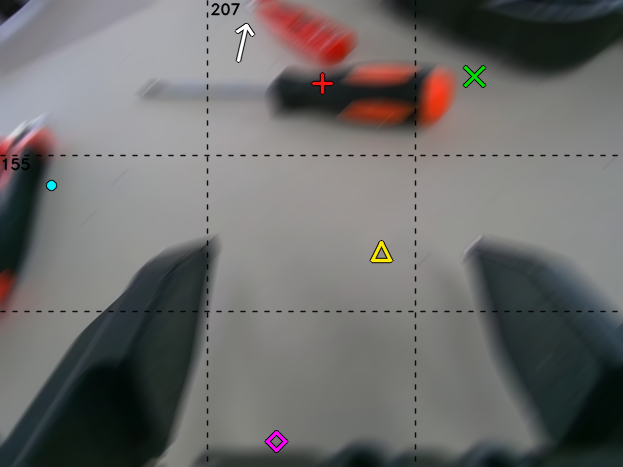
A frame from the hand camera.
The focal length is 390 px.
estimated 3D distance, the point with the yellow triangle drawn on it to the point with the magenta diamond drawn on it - 2.7 inches
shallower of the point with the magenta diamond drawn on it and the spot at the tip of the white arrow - the point with the magenta diamond drawn on it
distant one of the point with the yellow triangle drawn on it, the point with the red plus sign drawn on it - the point with the red plus sign drawn on it
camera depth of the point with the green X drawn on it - 7.3 inches
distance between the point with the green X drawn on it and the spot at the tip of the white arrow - 6.1 inches
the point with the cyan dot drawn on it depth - 7.8 inches
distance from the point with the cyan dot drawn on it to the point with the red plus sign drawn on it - 5.8 inches
